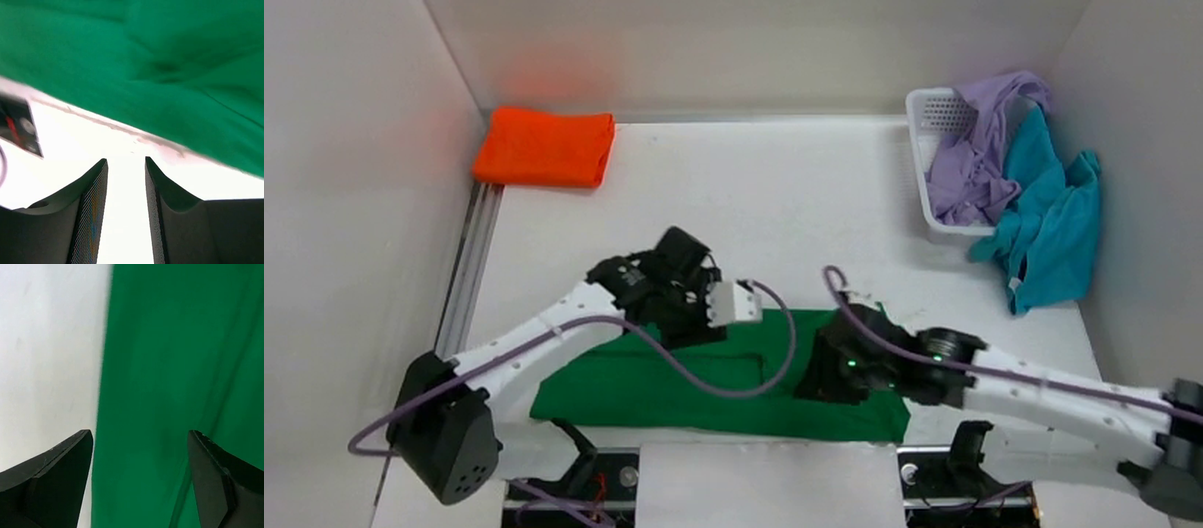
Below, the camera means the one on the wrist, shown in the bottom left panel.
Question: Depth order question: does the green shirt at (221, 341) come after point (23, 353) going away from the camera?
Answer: No

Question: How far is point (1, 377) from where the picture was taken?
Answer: About 0.283m

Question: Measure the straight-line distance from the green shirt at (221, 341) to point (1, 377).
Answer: About 0.218m

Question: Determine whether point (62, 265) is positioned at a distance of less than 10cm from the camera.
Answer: No

